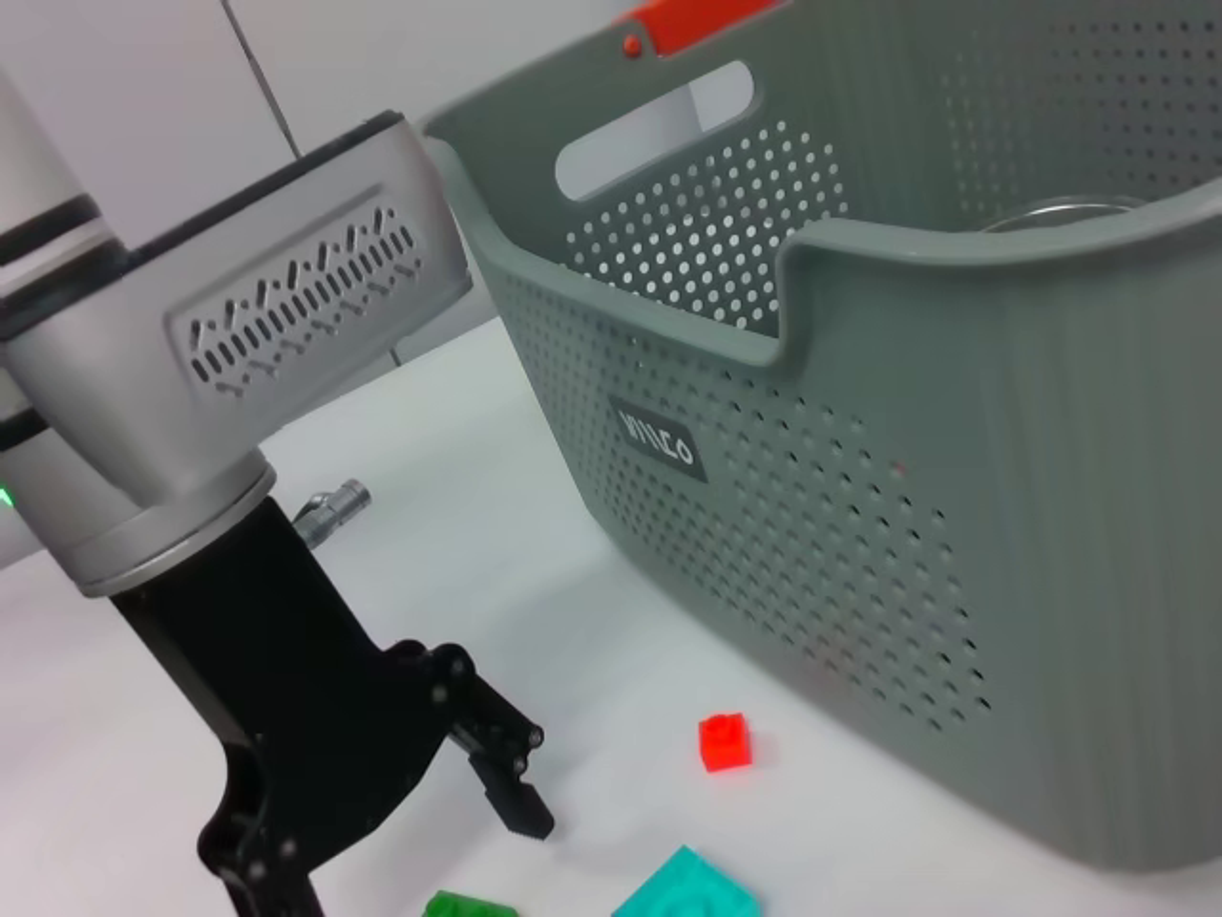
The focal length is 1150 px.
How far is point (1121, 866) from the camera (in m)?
0.302
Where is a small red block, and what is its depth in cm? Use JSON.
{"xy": [722, 734], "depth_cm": 38.9}
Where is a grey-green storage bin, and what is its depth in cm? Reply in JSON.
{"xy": [930, 486], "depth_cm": 26.0}
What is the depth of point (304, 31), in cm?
71.5
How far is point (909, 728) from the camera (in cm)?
33.9
